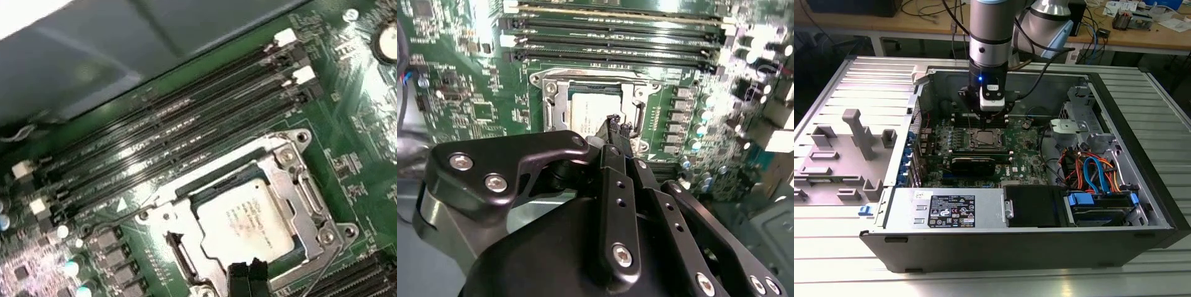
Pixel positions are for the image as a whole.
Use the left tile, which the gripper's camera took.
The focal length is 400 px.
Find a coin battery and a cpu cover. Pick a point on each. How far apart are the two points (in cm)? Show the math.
Coin battery: at (396, 41), depth ≈ 20.5 cm
Cpu cover: at (160, 220), depth ≈ 21.0 cm
Gap across the image ≈ 15.4 cm
Depth gap = 21.0 - 20.5 = 0.5 cm
Distance = √(gap across the image² + depth gap²) = √(15.4² + 0.5²) = 15.4 cm
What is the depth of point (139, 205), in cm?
21.3
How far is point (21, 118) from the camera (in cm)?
18.1
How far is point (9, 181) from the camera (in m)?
0.216
